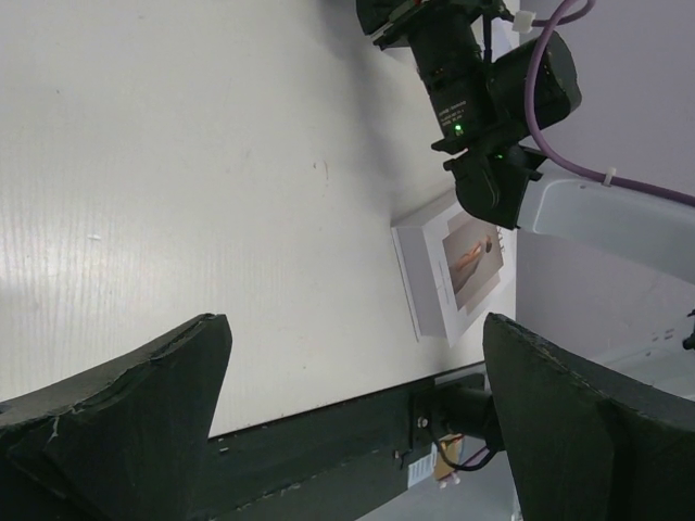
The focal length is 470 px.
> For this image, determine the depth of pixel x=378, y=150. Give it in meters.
around 0.532 m
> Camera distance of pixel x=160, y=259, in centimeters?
around 33.8 cm
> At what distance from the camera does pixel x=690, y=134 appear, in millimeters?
around 713 mm
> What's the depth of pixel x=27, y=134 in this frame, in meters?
around 0.276 m
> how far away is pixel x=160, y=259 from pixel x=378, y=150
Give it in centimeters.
around 28.6 cm
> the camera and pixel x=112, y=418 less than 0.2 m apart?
yes
